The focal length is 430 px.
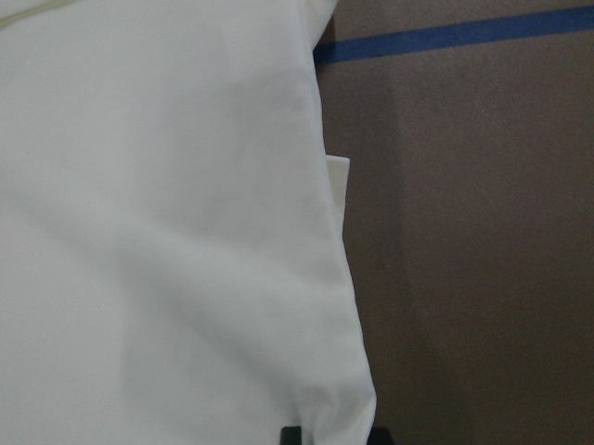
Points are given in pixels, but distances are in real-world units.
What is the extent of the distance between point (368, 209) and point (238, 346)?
0.245 ft

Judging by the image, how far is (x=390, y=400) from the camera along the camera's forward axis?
0.162 metres

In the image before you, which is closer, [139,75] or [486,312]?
[486,312]

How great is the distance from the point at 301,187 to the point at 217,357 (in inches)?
3.00

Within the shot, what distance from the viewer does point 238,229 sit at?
18.0cm

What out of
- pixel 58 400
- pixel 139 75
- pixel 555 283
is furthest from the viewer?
pixel 139 75

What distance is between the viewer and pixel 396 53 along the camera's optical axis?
7.18 inches

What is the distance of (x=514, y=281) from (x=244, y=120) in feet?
0.414

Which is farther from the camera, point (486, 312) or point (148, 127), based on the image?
point (148, 127)

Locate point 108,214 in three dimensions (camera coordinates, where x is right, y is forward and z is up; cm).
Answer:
(-8.4, 19.0, 0.3)

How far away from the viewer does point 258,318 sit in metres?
0.164

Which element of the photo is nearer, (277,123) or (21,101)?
(277,123)

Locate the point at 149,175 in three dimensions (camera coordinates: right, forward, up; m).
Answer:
(-0.066, 0.191, 0.020)

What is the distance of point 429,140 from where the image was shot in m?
0.174

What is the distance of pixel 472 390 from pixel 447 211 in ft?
0.220

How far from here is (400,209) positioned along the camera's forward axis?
172mm

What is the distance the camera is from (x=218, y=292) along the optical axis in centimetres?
16.9

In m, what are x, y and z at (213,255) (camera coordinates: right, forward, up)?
(-0.035, 0.177, -0.014)

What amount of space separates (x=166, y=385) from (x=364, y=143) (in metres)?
0.129

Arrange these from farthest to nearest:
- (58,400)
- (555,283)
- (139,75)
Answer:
(139,75) → (58,400) → (555,283)

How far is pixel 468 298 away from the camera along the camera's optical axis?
0.162 m

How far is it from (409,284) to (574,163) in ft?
0.253

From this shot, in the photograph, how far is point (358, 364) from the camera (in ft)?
0.505
